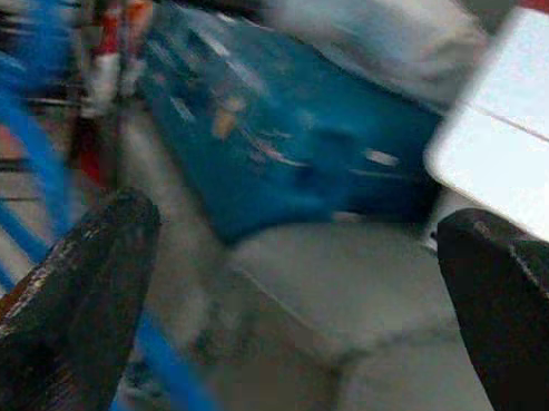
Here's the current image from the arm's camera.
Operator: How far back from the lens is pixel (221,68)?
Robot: ~68 centimeters
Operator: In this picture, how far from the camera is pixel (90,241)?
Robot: ~7 centimeters
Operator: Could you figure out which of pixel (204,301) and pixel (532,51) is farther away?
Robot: pixel (204,301)
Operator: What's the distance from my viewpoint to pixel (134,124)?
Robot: ~95 centimeters
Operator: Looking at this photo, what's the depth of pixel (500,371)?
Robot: ~8 centimeters
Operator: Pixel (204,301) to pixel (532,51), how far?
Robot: ~52 centimeters
